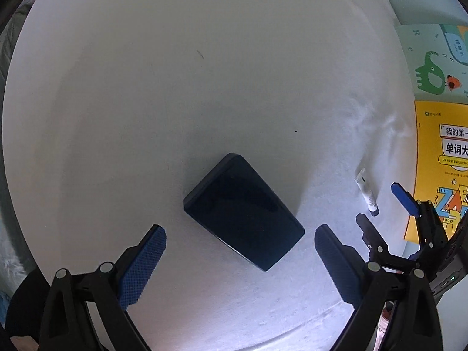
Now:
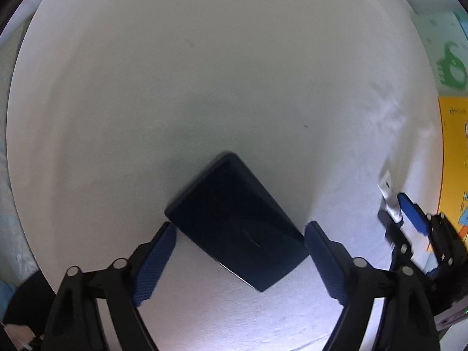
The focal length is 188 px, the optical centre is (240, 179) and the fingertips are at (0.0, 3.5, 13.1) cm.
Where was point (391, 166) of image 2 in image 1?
[366, 163]
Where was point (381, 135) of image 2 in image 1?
[358, 137]
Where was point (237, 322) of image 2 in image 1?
[238, 305]
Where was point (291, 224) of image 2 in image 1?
[286, 213]
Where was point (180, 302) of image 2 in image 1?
[188, 289]
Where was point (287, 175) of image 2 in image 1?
[282, 172]
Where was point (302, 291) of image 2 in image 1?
[293, 272]
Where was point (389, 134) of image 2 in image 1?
[366, 136]
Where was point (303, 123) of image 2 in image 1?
[293, 128]
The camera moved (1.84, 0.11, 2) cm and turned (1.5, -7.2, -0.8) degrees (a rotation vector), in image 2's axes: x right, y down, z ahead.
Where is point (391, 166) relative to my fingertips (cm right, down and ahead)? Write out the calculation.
Same point in image 1: (366, 163)
Lens distortion: too large to triangulate
Depth by eye ≈ 14.0 cm
Right of the camera ≈ 14.8 cm
Down from the camera ≈ -1.3 cm
From the fingertips = (right, down, depth) − fingertips = (14.8, -1.3, 14.0) − (0.0, 3.5, 13.1) = (14.8, -4.8, 0.9) cm
Between the fingers? no
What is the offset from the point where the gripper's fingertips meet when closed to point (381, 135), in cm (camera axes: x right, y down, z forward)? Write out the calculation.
Same point in image 1: (358, 137)
Lens distortion: too large to triangulate
Depth by eye ≈ 13.1 cm
Right of the camera ≈ 12.8 cm
Down from the camera ≈ -4.0 cm
From the fingertips = (right, down, depth) − fingertips = (12.8, -4.0, 13.1) − (0.0, 3.5, 13.1) = (12.8, -7.5, 0.0) cm
Between the fingers? no
